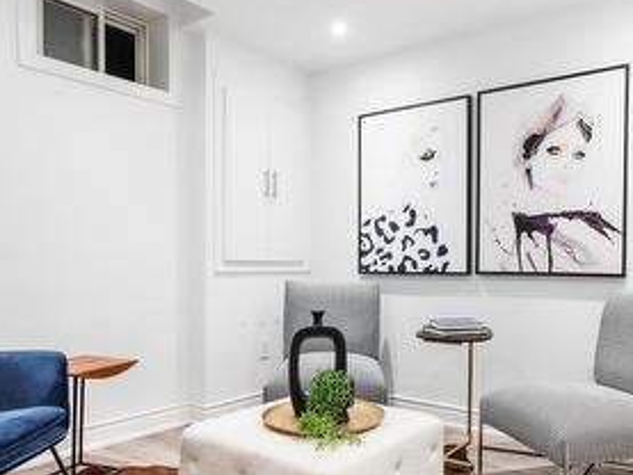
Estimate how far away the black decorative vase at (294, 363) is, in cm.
193.5
